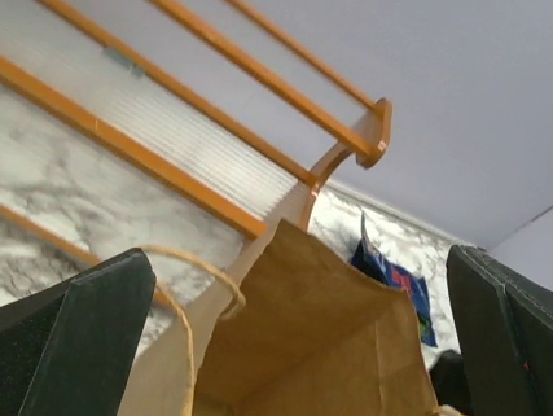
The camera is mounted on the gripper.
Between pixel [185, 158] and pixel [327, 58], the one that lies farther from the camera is pixel [327, 58].
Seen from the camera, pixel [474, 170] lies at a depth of 93.6cm.
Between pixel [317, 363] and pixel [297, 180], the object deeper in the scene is pixel [297, 180].
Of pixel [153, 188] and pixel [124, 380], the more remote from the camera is pixel [153, 188].
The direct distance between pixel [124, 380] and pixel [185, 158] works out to 44.5cm.
